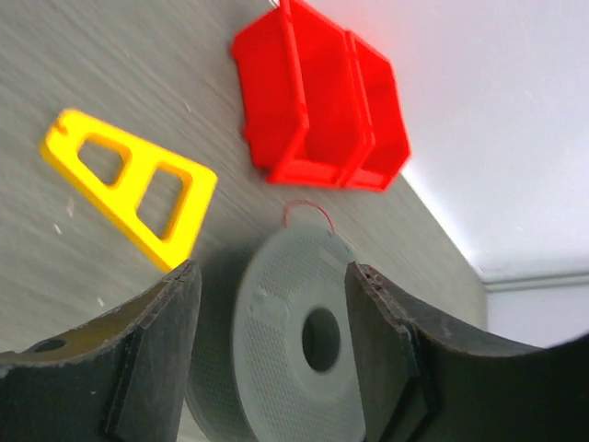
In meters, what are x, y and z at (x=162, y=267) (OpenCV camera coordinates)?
(-0.099, 0.035, 0.296)

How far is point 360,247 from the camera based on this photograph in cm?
52.0

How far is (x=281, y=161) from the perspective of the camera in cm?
36.7

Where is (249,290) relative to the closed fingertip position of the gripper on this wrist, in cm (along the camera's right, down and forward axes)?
(-2.5, 3.0, 12.8)

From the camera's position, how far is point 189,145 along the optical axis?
0.342 meters

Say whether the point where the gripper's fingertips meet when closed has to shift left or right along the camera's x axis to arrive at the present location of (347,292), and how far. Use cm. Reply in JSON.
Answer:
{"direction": "right", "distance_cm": 2.5}

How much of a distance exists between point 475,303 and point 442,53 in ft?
1.691

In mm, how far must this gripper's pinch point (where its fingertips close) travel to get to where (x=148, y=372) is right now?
71

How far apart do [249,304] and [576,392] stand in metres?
0.245

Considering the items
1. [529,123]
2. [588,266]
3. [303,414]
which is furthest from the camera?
[588,266]

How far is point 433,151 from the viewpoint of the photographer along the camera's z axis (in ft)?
2.226

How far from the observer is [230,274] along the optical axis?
0.349 m

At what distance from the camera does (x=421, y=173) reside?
0.726 m

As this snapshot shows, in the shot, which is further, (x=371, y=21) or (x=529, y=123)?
(x=529, y=123)

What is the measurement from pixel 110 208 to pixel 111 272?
44 millimetres

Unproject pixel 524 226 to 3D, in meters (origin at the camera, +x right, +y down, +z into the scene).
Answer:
(0.451, 0.012, 0.785)

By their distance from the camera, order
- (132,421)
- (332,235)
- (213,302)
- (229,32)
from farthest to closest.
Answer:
1. (229,32)
2. (332,235)
3. (213,302)
4. (132,421)

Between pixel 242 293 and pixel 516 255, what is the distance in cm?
79.0

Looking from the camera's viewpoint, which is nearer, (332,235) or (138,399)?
(138,399)

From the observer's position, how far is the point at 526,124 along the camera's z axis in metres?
0.598

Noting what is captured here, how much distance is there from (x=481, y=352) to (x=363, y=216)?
1.600ft

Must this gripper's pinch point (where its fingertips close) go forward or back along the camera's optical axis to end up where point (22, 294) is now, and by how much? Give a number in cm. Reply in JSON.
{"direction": "forward", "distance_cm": 7.9}

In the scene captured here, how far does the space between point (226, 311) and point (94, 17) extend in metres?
0.254

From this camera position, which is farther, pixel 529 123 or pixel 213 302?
pixel 529 123

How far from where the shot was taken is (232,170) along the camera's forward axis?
1.232ft

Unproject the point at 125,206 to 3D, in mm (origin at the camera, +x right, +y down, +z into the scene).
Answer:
(-117, -10, 272)

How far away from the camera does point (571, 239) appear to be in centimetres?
78.3
